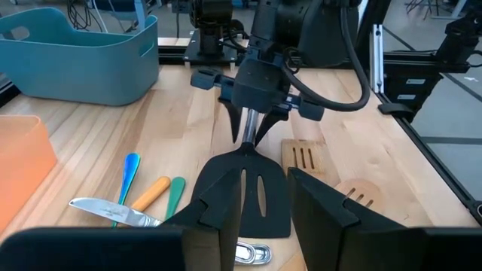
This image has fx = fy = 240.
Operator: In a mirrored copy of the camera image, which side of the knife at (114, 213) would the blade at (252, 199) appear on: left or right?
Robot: left
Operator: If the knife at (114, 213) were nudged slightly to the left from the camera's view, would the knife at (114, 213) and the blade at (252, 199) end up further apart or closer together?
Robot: further apart
